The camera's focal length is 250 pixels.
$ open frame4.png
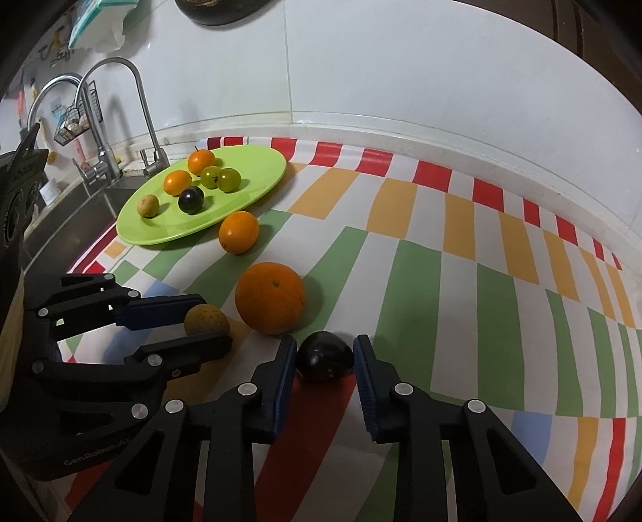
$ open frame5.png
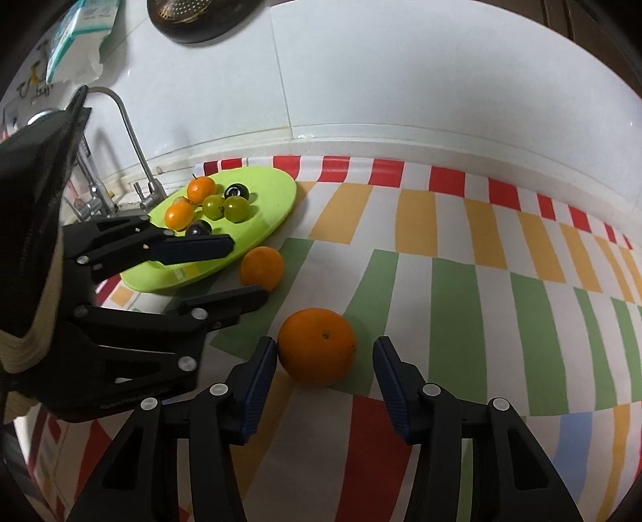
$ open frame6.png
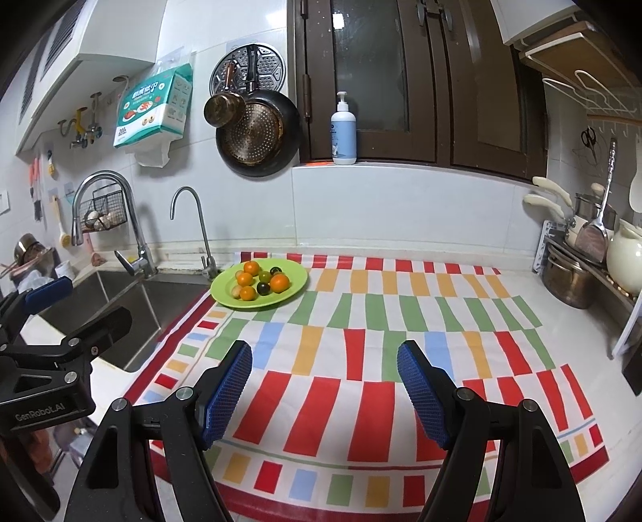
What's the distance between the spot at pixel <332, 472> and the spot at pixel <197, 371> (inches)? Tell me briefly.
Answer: Close to 9.6 inches.
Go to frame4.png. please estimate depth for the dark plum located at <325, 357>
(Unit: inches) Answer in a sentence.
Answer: That's 4.4 inches.
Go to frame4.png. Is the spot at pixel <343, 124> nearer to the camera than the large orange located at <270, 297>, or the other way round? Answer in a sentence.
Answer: The large orange located at <270, 297> is the nearer one.
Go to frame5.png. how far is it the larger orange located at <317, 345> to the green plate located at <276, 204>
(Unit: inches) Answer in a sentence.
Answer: They're about 6.4 inches apart.
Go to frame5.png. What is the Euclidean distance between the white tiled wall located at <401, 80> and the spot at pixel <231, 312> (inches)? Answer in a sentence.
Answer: They're about 11.2 inches apart.
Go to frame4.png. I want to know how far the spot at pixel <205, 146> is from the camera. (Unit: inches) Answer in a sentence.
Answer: It's about 14.0 inches away.
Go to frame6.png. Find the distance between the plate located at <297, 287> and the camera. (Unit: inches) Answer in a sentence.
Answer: I'd say 19.8 inches.
